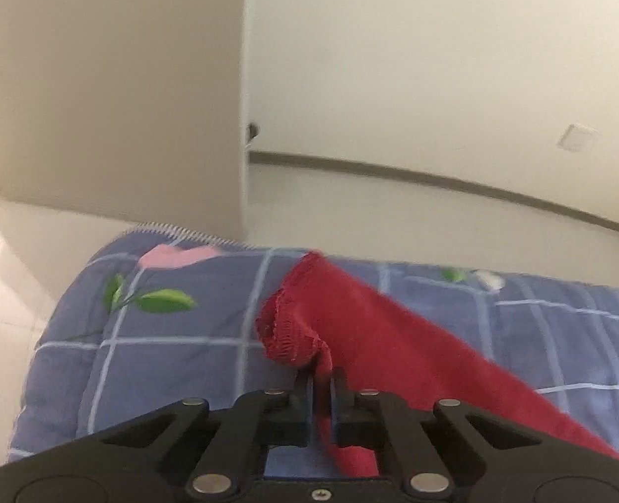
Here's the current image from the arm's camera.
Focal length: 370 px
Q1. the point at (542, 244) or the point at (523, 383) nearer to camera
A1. The point at (523, 383).

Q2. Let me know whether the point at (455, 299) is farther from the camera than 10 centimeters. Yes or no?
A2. Yes.

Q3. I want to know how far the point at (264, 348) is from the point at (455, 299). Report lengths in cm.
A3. 12.9 centimeters.

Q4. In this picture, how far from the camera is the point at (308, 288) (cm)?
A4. 20.2 centimeters.

